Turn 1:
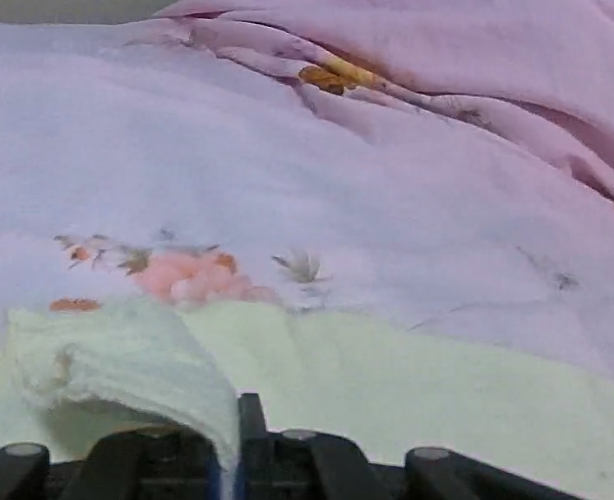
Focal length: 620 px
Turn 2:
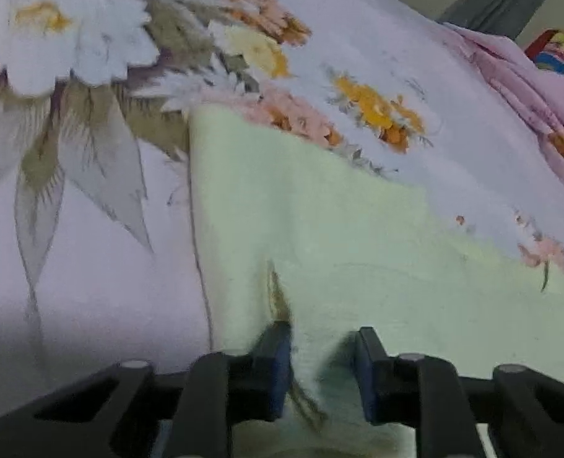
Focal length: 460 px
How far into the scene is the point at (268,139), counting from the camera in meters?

0.210m

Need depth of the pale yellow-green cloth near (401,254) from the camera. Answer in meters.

0.208m

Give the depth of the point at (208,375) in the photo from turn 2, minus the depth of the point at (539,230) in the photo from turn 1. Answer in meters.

-0.319m

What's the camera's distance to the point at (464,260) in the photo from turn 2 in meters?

0.239m

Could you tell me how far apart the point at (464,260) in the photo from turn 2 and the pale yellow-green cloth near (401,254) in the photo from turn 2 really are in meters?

0.055m

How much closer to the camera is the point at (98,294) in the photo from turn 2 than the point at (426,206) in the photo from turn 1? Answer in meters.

0.277m

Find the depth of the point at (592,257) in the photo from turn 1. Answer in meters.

0.396m

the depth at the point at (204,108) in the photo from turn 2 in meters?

0.201m

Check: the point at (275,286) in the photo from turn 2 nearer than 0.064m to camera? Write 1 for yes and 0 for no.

0

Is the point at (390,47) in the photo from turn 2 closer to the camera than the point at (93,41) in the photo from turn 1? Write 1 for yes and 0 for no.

1

